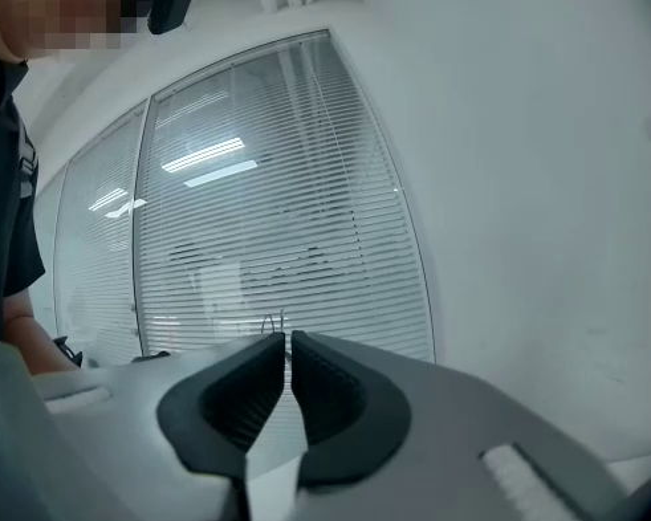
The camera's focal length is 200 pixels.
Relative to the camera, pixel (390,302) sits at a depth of 49.8 centimeters.
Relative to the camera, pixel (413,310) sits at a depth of 49.8 centimeters.
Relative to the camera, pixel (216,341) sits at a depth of 51.2 centimeters.
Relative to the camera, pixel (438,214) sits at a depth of 50.0 centimeters.
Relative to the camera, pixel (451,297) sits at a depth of 50.4 centimeters.
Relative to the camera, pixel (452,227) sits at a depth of 50.2 centimeters.
